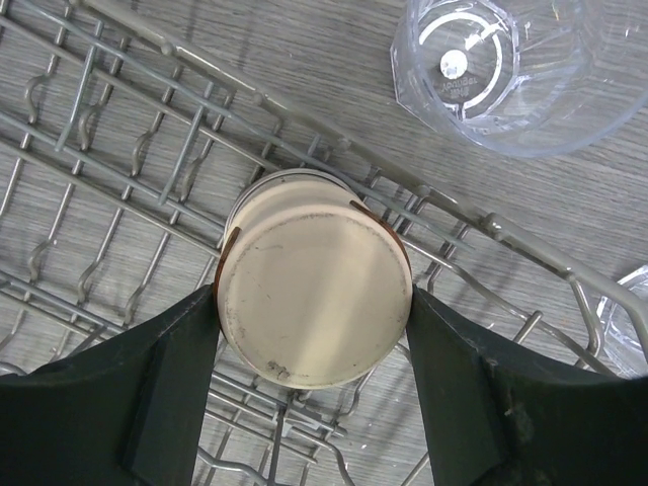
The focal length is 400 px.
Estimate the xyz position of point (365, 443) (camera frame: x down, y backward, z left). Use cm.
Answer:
(13.1, -26.4, -3.1)

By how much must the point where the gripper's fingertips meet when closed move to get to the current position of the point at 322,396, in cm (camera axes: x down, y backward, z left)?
(7.7, -10.4, -0.5)

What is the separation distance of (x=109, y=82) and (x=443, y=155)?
179 mm

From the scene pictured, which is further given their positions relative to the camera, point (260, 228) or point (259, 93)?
point (259, 93)

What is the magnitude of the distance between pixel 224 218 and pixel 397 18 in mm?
136

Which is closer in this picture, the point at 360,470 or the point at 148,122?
the point at 148,122

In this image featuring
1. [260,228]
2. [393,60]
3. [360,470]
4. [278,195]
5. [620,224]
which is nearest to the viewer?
[260,228]

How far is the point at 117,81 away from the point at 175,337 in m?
0.16

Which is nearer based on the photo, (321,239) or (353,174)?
(321,239)

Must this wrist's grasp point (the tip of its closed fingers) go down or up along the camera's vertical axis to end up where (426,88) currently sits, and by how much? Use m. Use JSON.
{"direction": "up", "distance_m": 0.068}

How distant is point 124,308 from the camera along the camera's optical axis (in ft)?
0.78

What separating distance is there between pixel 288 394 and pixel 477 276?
0.14 meters

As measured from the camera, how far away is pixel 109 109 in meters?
0.21

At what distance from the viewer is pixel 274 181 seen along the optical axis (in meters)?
0.17

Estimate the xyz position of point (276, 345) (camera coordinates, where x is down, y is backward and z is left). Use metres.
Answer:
(0.033, -0.132, 0.014)

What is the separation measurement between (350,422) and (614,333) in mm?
173

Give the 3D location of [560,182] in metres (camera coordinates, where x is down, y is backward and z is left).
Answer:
(-0.036, -0.217, -0.133)

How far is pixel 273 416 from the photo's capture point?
258 millimetres

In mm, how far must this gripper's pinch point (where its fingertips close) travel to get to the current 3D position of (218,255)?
96

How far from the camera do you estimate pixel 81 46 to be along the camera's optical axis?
0.654 feet

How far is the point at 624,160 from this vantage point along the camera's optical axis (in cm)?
21.3

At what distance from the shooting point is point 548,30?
19.6cm

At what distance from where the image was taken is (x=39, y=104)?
0.681 ft

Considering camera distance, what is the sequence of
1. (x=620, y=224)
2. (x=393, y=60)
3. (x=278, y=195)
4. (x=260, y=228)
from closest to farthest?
(x=260, y=228) < (x=278, y=195) < (x=393, y=60) < (x=620, y=224)

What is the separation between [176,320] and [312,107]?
0.463 feet

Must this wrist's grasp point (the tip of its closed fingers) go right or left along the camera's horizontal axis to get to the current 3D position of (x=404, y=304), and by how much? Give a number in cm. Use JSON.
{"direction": "right", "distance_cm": 3.0}

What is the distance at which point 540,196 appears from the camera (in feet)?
0.72
